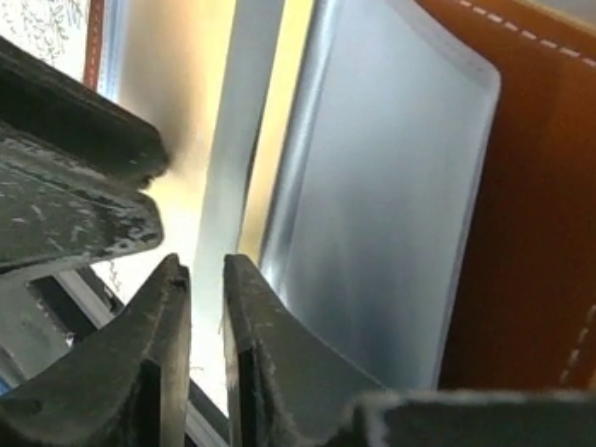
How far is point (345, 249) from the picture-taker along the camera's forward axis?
132 millimetres

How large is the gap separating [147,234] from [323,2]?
5.8 centimetres

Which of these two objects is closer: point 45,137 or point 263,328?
point 263,328

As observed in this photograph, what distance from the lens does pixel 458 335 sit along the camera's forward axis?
12.4 centimetres

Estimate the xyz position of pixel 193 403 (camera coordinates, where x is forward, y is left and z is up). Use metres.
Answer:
(0.206, 0.029, -0.050)

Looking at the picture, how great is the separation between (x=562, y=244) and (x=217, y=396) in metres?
0.110

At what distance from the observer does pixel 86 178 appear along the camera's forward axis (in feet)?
0.447

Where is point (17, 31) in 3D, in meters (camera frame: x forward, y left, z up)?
(0.240, 0.096, 0.066)

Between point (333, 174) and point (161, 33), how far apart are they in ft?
0.192

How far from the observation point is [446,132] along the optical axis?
10.9cm

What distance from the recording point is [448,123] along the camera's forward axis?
108 mm

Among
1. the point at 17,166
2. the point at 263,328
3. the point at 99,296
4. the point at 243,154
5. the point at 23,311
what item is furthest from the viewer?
the point at 23,311

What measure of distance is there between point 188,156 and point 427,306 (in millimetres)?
70

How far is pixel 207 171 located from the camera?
6.28 inches

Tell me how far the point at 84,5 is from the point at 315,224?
0.111m

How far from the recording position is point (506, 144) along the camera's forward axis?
0.364 ft

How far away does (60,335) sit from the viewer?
0.823ft

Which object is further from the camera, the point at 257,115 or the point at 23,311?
the point at 23,311

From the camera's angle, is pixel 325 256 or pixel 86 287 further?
pixel 86 287

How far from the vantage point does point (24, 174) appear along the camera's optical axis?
0.429 ft

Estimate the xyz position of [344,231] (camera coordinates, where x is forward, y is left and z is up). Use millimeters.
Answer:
(131, -8, -1)

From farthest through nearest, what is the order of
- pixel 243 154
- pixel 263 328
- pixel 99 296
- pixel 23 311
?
pixel 23 311
pixel 99 296
pixel 243 154
pixel 263 328

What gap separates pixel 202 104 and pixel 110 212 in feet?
0.105
